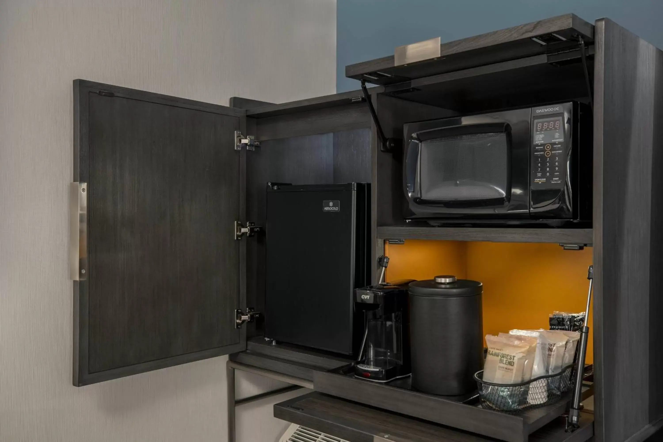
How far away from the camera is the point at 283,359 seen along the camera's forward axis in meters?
2.08

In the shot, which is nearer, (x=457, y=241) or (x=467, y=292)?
(x=467, y=292)

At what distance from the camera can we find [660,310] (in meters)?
1.54

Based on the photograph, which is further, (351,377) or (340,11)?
(340,11)

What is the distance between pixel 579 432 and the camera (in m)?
1.27

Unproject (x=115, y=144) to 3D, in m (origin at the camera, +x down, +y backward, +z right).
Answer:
(-0.24, -1.80, -0.67)

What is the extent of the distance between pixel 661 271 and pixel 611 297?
1.10ft

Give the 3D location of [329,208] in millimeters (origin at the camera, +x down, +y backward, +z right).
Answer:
(-40, -1937, -6)

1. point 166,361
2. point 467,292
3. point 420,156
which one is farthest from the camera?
point 166,361

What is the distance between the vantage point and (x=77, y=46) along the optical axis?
1.91m

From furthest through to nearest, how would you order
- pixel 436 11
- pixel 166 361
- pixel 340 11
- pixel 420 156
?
pixel 340 11
pixel 436 11
pixel 166 361
pixel 420 156

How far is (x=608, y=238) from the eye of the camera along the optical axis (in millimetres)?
1292

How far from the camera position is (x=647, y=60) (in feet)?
4.85

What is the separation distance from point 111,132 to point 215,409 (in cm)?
117

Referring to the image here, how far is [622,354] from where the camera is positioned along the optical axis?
1.36 m

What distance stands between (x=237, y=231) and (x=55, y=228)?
61 centimetres

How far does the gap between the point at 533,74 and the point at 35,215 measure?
153cm

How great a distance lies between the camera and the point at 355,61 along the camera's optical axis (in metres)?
2.74

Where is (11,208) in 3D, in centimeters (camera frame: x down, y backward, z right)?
(-4, -178, -98)

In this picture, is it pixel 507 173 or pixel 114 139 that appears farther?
pixel 114 139

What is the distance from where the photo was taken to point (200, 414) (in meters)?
2.27

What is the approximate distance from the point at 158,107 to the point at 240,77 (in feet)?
1.92

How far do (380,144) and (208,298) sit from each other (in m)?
0.84
